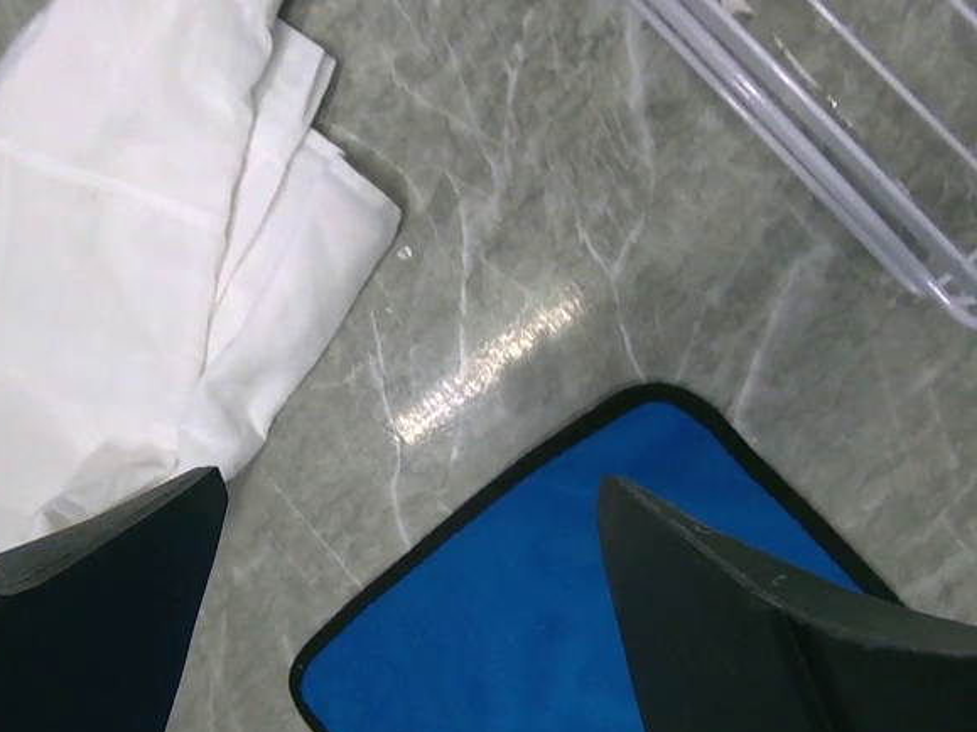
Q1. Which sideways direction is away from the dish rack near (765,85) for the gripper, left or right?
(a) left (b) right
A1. (a)

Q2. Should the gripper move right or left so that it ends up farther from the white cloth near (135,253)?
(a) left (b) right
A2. (b)

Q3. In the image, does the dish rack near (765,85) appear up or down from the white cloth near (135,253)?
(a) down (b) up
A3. (b)

